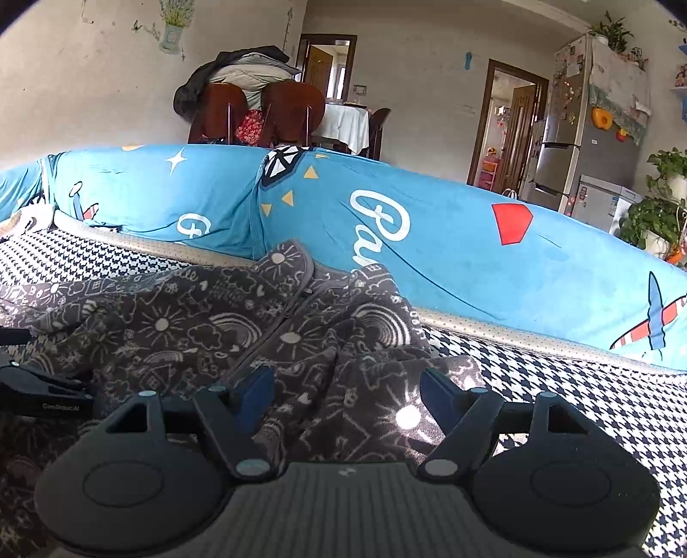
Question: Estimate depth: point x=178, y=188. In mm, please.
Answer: 461 millimeters

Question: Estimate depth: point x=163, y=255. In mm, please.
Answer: 454 millimeters

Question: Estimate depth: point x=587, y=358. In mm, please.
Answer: 344 millimeters

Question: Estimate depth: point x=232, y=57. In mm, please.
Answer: 1215 millimeters

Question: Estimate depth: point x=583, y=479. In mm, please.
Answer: 43 millimeters

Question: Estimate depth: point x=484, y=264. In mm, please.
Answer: 385 millimeters

